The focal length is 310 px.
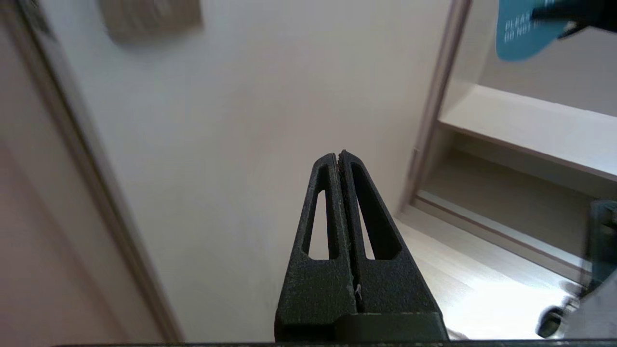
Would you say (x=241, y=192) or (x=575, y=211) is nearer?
(x=241, y=192)

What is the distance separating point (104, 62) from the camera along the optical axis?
250mm

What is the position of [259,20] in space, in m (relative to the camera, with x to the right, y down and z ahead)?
(-0.058, -0.180, 0.355)

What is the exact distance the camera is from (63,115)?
260 millimetres

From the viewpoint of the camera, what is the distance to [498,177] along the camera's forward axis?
4.534 ft

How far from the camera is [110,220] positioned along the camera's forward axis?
326 millimetres

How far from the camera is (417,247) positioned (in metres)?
1.145

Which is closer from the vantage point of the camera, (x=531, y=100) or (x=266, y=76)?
(x=266, y=76)

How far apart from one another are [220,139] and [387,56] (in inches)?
17.36

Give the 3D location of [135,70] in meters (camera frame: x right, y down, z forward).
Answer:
(-0.152, -0.094, 0.270)

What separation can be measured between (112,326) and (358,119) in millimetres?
534

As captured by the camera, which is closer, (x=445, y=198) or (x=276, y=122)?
(x=276, y=122)

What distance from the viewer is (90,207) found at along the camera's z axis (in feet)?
1.013

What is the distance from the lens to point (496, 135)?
3.362ft

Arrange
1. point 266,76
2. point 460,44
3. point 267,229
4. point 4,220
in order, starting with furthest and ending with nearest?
point 460,44, point 267,229, point 266,76, point 4,220

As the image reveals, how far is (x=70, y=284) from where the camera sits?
33.9 centimetres

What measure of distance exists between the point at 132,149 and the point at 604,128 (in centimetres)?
144.7

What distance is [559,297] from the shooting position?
1027 millimetres

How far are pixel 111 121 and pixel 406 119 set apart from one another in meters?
0.780

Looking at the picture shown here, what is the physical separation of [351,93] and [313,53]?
6.01 inches

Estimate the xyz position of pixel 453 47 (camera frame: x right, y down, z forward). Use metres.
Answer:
(0.420, -0.383, 0.912)

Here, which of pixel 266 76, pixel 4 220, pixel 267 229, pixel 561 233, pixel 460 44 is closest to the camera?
pixel 4 220

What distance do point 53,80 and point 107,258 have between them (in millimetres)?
198
